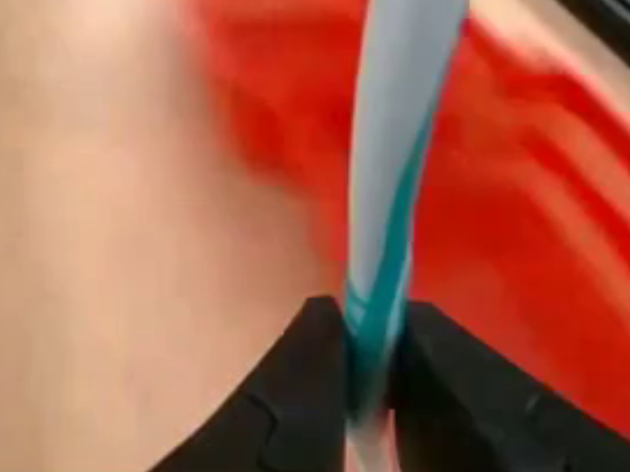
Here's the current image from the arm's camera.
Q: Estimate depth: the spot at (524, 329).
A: 25.2 cm
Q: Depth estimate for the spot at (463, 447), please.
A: 7.0 cm
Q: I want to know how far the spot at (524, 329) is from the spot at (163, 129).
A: 16.7 cm
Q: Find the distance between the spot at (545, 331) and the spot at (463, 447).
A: 19.1 cm
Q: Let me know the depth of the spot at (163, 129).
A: 31.6 cm
